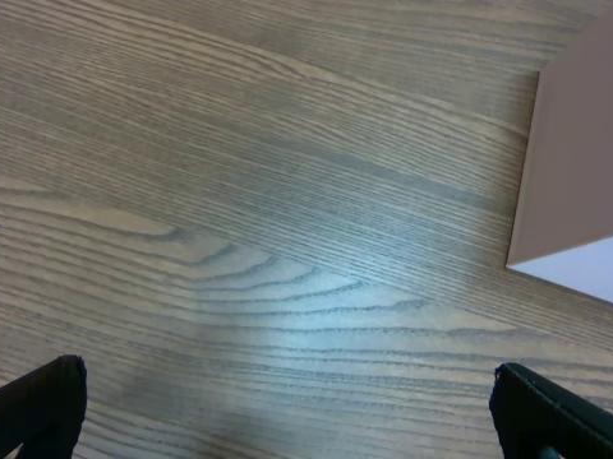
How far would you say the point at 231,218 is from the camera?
0.293 metres

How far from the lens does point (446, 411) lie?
0.279m

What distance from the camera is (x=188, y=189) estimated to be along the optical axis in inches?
11.59

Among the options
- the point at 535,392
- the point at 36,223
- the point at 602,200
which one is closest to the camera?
the point at 535,392

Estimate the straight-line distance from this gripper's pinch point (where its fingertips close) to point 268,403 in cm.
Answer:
18.8

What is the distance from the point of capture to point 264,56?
33.2 cm

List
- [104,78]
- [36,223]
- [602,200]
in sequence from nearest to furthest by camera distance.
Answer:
[602,200]
[36,223]
[104,78]

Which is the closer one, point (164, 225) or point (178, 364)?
point (178, 364)

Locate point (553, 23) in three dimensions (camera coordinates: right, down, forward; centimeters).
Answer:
(22.5, -18.8, 38.3)

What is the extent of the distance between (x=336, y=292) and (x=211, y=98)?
174mm

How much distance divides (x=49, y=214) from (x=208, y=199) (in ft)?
0.355

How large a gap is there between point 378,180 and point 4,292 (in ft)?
0.879

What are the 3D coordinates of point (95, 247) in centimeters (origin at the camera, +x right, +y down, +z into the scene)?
(-14.3, 1.3, 27.5)

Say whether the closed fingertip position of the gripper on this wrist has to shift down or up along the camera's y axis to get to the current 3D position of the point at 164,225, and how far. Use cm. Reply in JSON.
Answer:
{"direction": "up", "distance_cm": 3.7}

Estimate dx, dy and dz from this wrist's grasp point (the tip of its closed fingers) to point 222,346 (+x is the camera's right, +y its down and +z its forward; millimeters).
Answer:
(-51, 43, 175)

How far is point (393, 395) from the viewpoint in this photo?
27.7 cm

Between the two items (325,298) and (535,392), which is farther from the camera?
(325,298)

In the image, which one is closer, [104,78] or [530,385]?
[530,385]

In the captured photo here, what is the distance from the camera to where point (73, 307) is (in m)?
0.263

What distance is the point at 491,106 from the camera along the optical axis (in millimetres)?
349

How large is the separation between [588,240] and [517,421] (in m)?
0.195

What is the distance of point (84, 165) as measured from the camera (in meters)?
0.289

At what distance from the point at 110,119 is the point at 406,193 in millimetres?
227

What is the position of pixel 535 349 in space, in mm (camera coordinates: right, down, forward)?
(163, 86, 299)

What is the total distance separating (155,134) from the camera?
0.302 meters

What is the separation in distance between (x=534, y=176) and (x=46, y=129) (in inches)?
14.24

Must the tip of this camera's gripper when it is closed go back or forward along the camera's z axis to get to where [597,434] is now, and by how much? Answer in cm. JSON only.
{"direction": "back", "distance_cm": 2.9}
